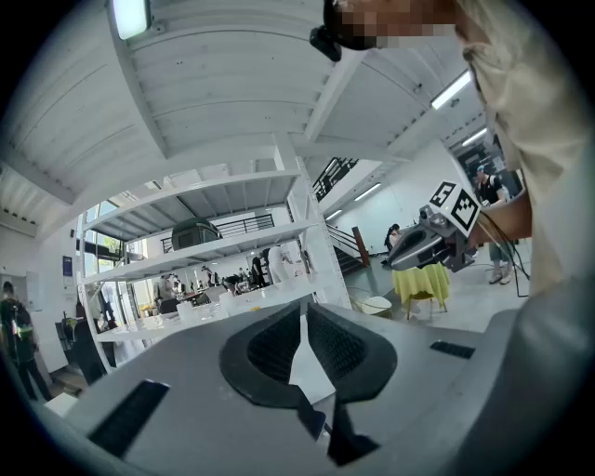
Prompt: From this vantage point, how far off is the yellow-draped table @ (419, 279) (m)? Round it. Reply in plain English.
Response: The distance between the lens and the yellow-draped table @ (419, 279) is 1.14 metres.

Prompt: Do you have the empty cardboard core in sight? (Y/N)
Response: N.

